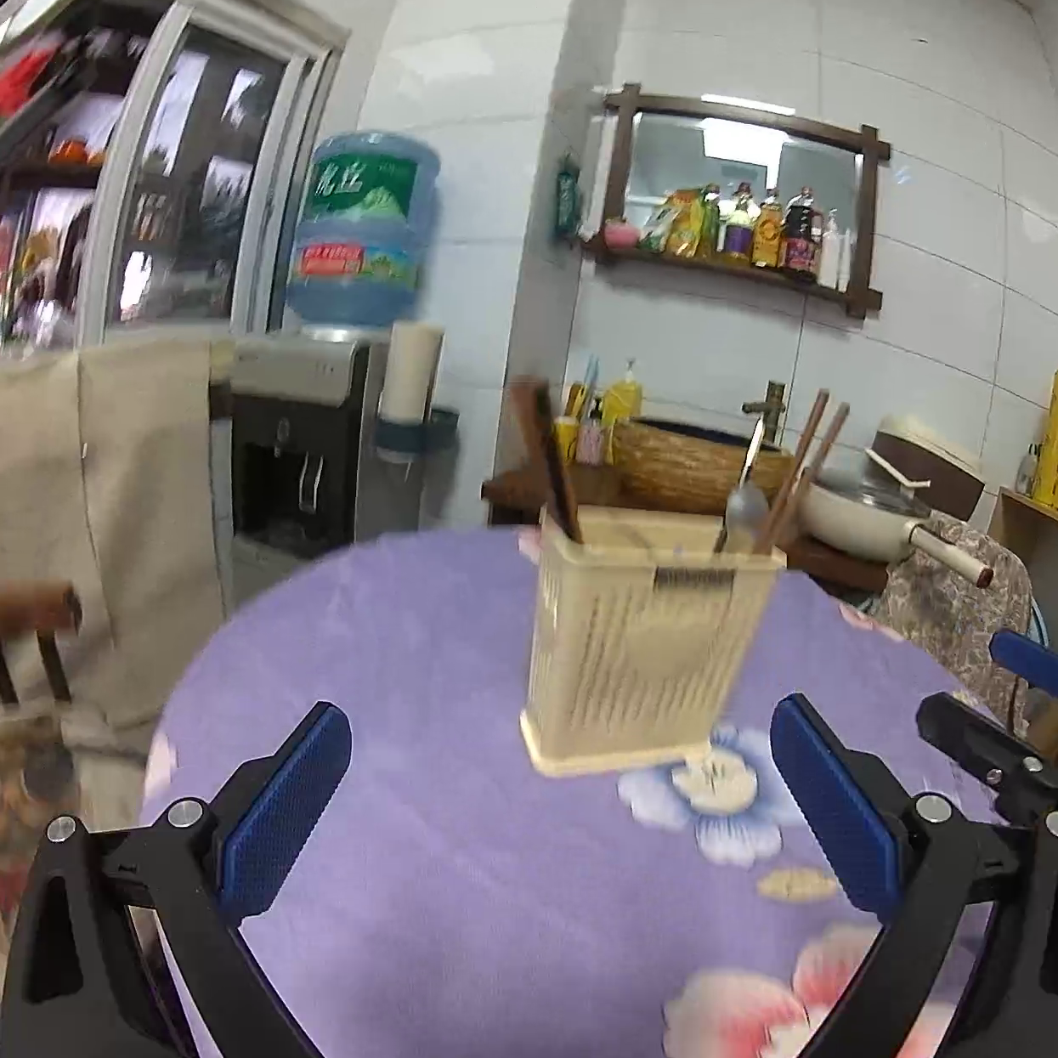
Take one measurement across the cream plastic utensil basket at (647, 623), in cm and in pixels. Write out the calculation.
Real size ≈ 17.3 cm
Edges: (639, 765), (667, 513)
Size in the image = √((667 - 639)² + (765 - 513)²) = 254 px
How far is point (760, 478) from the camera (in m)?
0.918
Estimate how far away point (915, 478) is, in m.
0.949
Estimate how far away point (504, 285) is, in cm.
92.6
